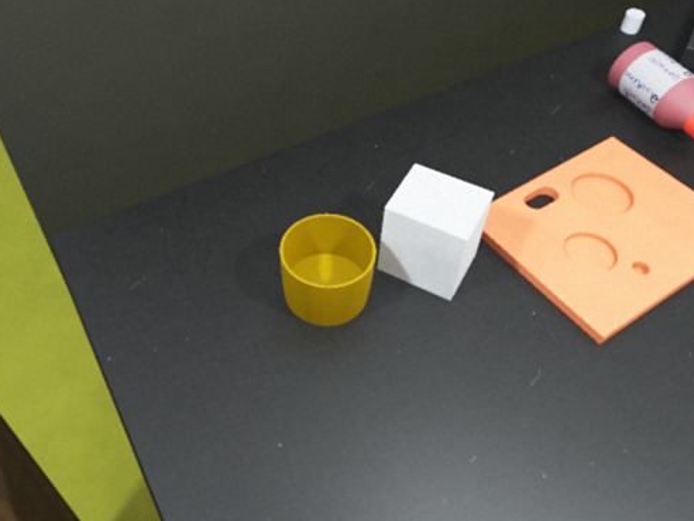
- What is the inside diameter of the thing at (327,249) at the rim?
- 6.4 cm.
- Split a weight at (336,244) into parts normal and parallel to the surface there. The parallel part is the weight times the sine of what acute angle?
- 87 degrees.
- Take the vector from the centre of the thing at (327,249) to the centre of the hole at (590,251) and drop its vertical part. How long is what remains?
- 20.5 cm.
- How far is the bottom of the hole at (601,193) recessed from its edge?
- 0.6 cm.
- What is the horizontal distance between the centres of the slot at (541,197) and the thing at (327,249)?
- 20.0 cm.
